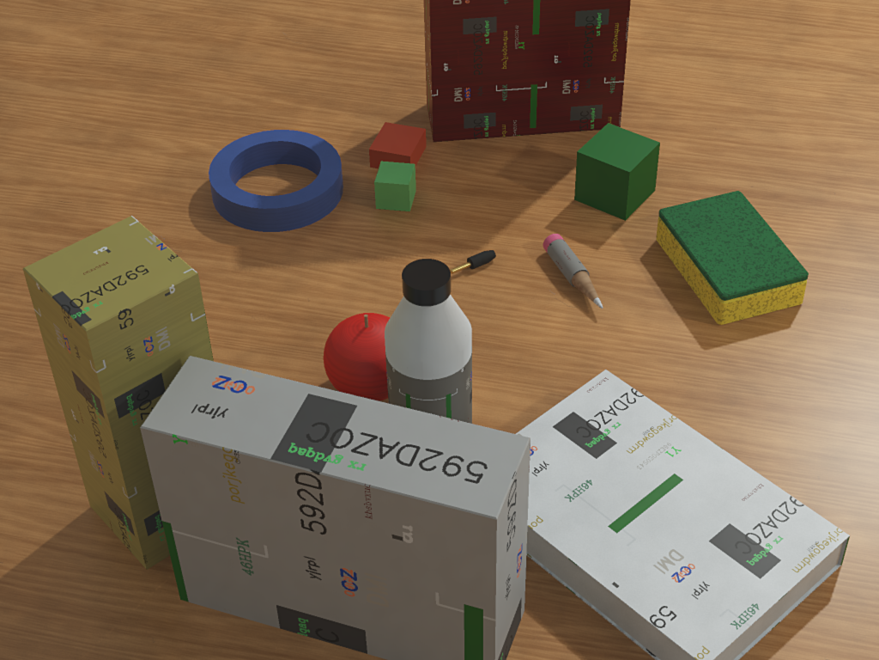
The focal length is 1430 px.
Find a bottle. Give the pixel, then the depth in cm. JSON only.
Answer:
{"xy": [429, 345], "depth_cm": 88.0}

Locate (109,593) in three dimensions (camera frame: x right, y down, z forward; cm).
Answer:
(-20.7, 16.5, 89.2)

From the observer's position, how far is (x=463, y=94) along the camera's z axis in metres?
1.211

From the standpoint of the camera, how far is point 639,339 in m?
1.053

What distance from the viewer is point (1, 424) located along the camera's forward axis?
3.285ft

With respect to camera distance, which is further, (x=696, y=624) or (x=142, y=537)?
(x=142, y=537)

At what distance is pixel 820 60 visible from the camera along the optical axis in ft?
4.349

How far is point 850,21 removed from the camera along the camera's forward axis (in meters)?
1.375

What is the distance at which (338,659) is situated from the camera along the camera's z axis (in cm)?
85.3

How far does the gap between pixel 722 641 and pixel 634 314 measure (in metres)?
0.316

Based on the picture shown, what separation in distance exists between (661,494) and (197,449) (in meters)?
0.304

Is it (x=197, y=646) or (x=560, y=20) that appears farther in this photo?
(x=560, y=20)

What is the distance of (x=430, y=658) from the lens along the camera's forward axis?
0.835m

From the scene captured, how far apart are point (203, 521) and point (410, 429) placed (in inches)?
5.50

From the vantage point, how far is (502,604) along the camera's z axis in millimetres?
798

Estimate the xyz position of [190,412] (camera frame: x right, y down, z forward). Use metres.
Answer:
(-0.137, 0.045, 0.788)

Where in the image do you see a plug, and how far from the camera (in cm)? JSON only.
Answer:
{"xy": [475, 260], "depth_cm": 110.9}

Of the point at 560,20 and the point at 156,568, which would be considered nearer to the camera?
the point at 156,568

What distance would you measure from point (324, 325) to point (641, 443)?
0.269 meters
